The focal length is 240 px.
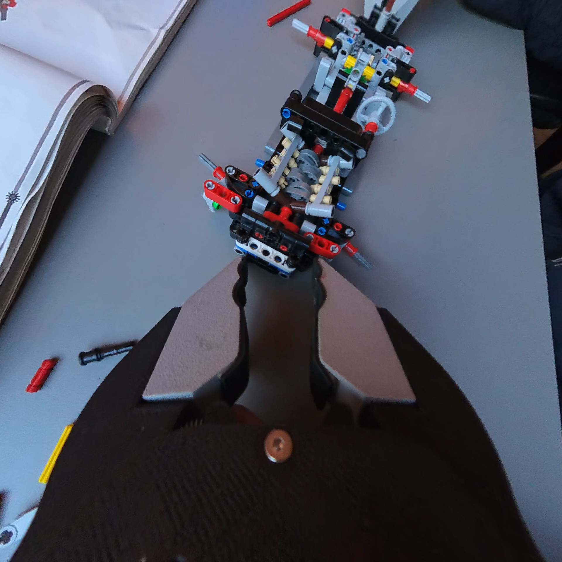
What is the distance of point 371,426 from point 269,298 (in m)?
0.100

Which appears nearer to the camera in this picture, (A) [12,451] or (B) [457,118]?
(A) [12,451]

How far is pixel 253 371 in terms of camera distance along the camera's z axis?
13.9 cm

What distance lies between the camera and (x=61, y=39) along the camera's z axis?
0.548ft

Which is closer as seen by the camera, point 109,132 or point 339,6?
point 109,132

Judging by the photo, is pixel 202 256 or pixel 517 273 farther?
pixel 517 273

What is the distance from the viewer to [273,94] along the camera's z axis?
0.649 feet

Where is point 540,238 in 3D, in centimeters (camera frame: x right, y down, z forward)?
(23.0, -3.7, 20.9)

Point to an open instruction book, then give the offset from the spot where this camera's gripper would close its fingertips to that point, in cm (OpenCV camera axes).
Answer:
(45, 91), offset (-12.8, -8.9, -2.3)

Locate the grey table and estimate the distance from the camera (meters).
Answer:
(456, 273), 0.184 meters

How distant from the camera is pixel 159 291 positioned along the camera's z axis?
14.1 centimetres

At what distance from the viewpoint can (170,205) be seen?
0.514 feet

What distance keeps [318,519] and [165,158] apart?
0.197 m

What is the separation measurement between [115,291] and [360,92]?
0.749 ft

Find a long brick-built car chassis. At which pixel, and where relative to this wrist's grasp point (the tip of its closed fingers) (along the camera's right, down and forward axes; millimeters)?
(307, 170), offset (16, -52, -8)

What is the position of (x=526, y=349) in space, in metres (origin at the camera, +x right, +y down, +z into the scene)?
(0.184, 0.051, 0.176)

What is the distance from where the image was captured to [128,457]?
51 mm

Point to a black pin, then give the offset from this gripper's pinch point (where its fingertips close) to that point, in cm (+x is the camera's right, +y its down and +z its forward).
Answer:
(103, 354), offset (-9.2, 5.3, -2.9)

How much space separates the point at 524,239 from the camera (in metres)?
0.206

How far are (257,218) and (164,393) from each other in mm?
95

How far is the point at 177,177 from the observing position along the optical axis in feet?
0.533

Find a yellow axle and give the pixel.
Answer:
(56,453)
